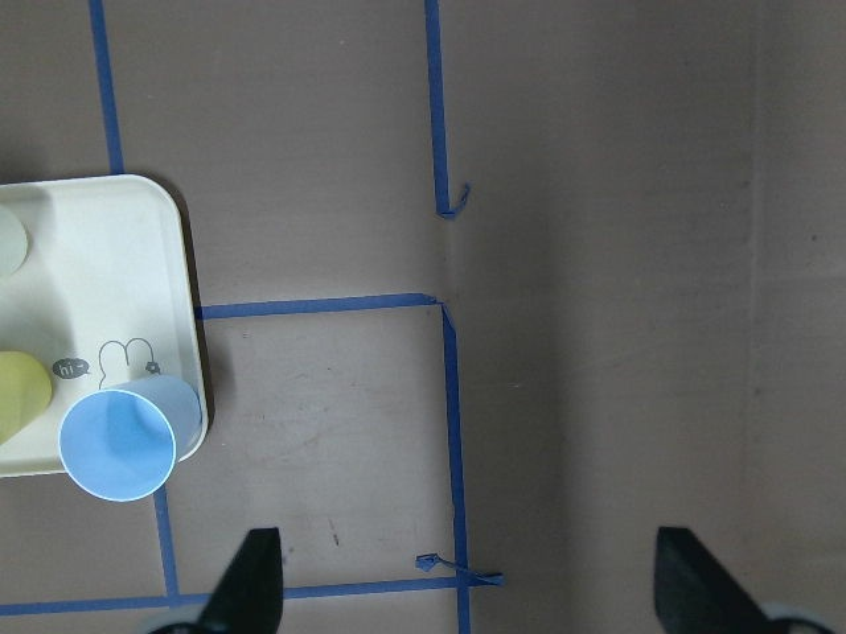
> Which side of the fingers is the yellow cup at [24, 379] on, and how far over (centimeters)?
Just about 30.3 cm left.
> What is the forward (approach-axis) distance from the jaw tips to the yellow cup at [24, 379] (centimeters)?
The yellow cup at [24, 379] is 27.6 cm ahead.
